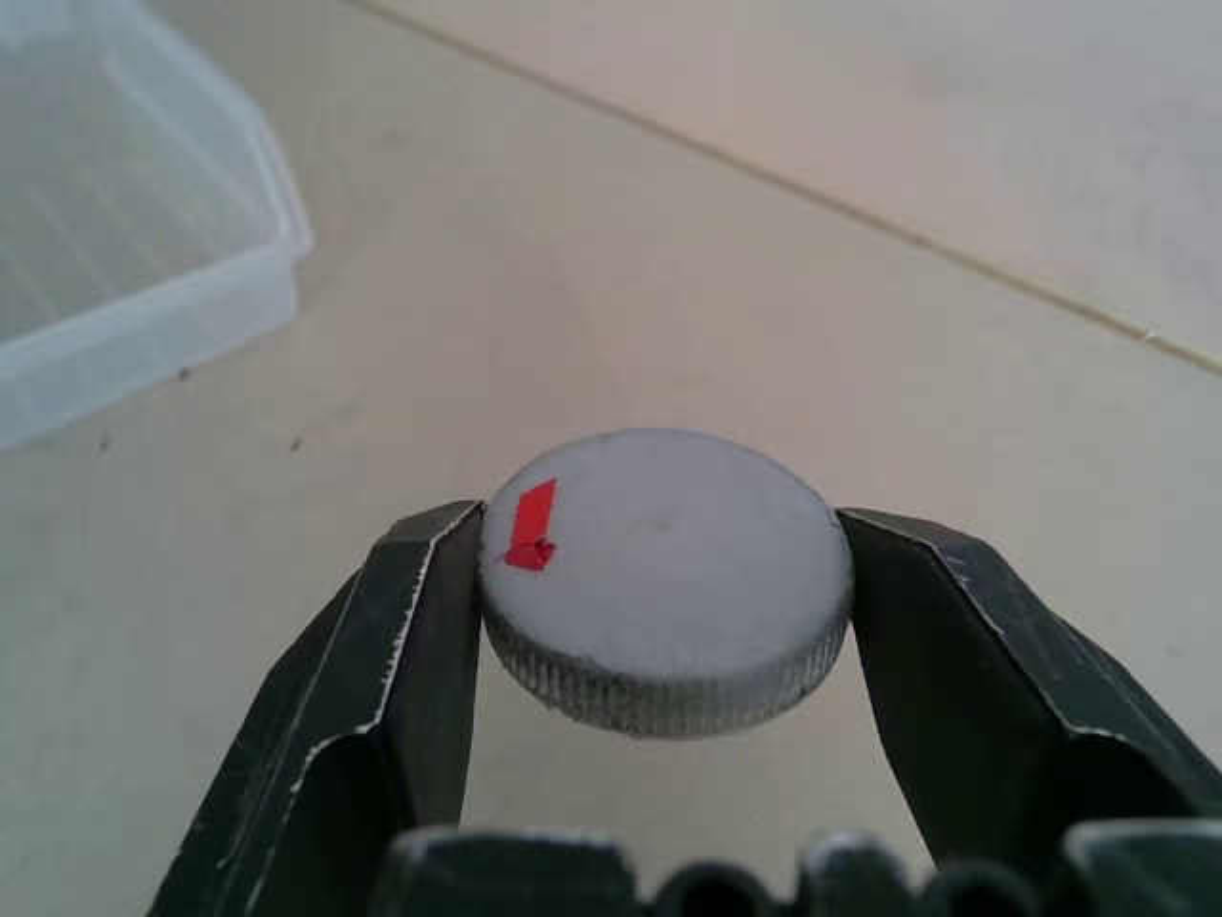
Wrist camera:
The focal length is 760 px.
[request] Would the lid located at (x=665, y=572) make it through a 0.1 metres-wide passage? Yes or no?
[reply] yes
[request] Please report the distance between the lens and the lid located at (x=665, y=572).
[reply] 8.7 centimetres
